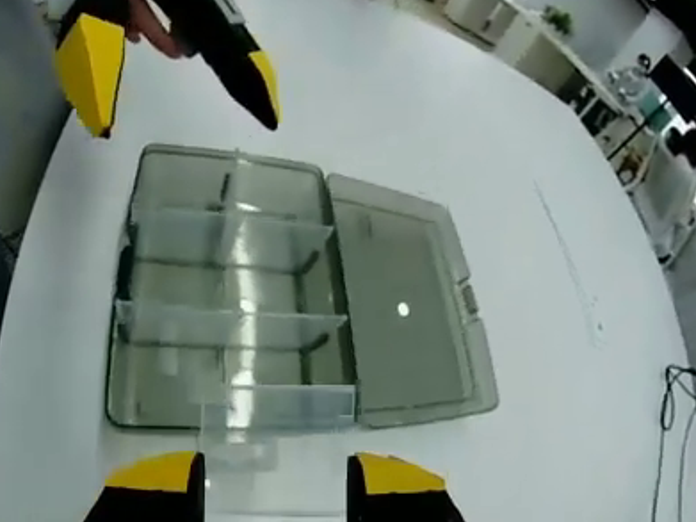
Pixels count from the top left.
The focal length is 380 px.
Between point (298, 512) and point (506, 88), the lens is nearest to point (298, 512).
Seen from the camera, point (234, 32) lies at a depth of 18.7 cm.
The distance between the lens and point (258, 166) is 22.9 cm.
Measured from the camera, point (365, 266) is 24.5 cm away.
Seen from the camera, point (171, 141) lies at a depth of 26.5 cm.
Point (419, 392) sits 21.7 cm from the camera.
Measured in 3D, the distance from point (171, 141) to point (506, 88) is 72.6 cm.
